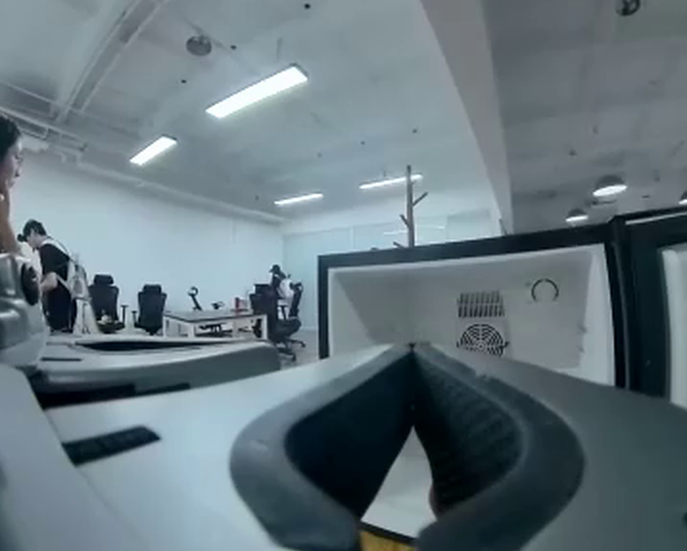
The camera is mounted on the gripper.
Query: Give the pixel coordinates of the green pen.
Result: Green pen not found.
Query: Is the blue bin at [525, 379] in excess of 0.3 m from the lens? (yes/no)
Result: Can't see any blue bin.
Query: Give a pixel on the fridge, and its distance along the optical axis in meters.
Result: [463, 294], 0.53 m
